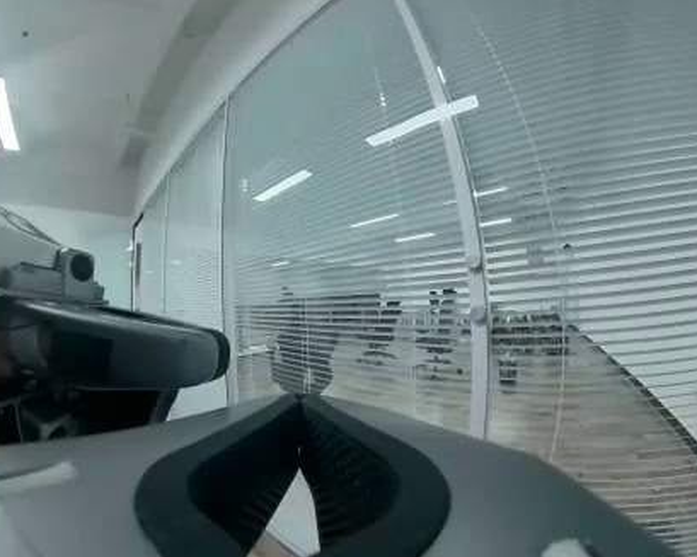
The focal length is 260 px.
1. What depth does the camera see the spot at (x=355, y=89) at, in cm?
It's about 58 cm away.
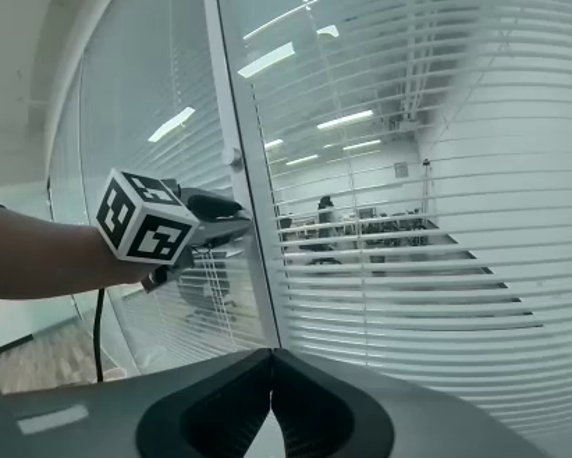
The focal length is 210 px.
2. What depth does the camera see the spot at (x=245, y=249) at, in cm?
It's about 34 cm away.
